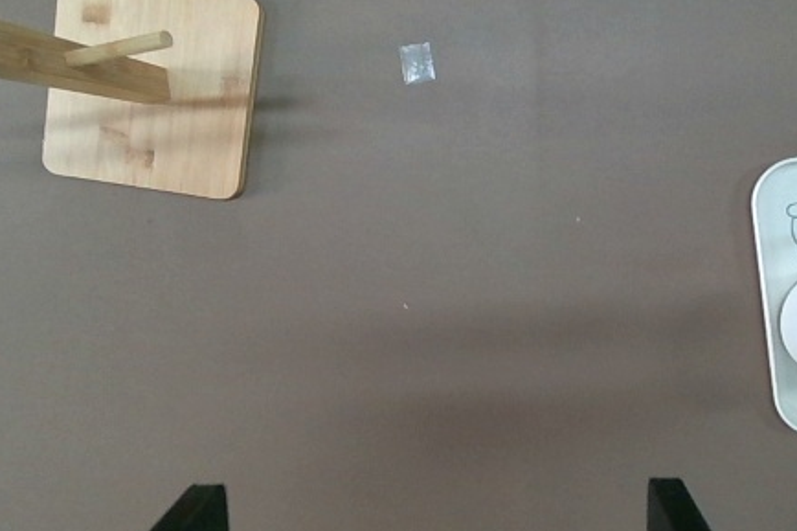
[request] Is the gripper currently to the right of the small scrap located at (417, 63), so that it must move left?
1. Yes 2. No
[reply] 1.
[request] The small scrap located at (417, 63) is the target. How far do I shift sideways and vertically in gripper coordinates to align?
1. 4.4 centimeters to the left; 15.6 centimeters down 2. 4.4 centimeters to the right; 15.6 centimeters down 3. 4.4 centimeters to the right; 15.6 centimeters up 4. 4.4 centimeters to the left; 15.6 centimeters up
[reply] 4.
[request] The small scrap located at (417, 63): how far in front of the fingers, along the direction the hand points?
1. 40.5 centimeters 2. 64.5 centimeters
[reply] 1.
